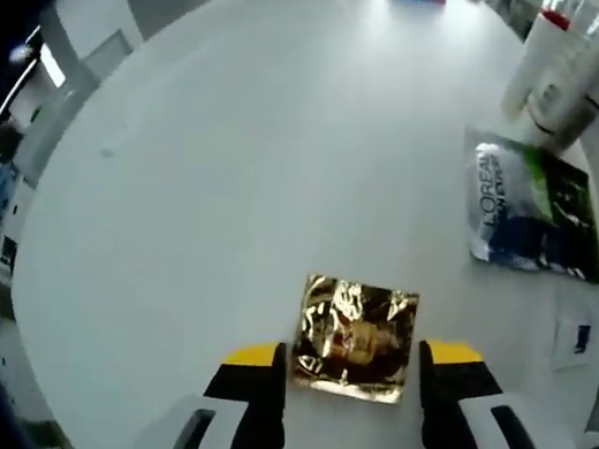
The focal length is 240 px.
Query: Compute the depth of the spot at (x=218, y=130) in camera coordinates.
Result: 20.2 cm
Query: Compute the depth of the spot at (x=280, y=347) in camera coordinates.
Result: 10.0 cm
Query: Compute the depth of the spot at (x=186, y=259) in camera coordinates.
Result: 15.6 cm
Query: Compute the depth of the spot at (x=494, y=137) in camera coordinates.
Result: 14.9 cm
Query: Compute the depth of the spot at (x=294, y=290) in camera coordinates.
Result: 13.4 cm
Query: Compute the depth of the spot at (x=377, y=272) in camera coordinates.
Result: 12.8 cm
